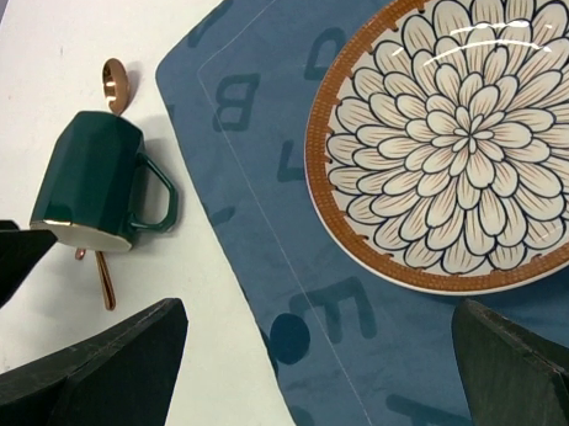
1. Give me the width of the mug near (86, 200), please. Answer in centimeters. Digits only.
11.2
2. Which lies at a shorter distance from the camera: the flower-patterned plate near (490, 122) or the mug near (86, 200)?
flower-patterned plate
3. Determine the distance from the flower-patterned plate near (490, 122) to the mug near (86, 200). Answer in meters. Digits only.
0.311
